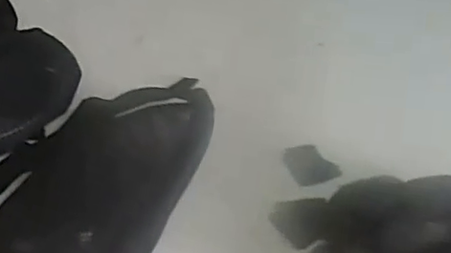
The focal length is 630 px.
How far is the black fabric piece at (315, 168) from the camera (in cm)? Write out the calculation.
Endpoints: (285, 166), (339, 166)
Actual size ≈ 5.6 cm
Apparent size = 339 - 285 = 54 px
Distance from the camera = focal length · actual size / apparent size = 630 · 5.6 / 54 = 65.3 cm
